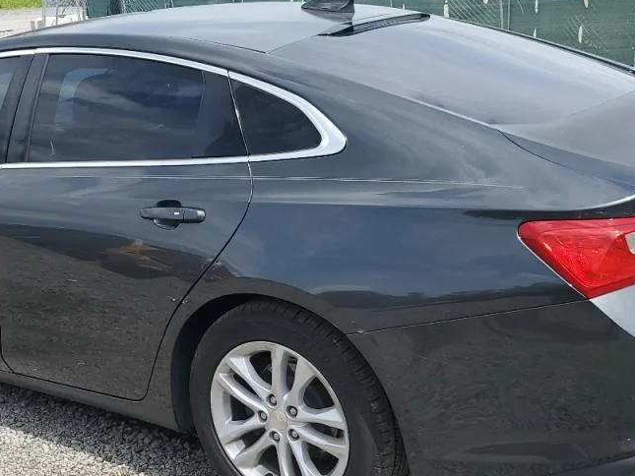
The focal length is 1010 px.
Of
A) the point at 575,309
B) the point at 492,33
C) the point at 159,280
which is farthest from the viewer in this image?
the point at 492,33

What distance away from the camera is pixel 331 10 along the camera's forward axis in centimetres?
413

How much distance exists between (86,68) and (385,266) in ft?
5.13

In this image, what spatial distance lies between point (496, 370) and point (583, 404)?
239 mm

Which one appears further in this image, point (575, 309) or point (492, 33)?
point (492, 33)

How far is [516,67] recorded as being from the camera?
373cm

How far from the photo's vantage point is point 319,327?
3.09 meters

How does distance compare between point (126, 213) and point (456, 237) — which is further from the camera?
point (126, 213)

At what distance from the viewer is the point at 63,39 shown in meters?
3.94

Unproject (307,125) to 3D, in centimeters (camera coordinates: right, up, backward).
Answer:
(-3, 36, -326)

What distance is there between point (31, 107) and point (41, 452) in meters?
1.39

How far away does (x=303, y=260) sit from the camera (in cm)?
307

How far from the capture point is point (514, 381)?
9.30 ft

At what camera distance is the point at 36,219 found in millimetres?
3732

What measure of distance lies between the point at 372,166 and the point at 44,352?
1.58 m

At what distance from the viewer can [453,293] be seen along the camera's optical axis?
9.34 ft

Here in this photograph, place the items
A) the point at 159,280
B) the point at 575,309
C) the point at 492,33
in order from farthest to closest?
the point at 492,33 → the point at 159,280 → the point at 575,309

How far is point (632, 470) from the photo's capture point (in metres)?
2.81

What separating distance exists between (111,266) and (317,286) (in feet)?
2.88

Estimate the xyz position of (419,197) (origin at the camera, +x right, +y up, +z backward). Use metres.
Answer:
(0.29, 0.12, -2.97)

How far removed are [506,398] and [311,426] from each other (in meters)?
0.66

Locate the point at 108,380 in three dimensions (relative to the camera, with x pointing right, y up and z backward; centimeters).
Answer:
(-77, -53, -369)

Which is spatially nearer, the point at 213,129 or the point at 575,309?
the point at 575,309
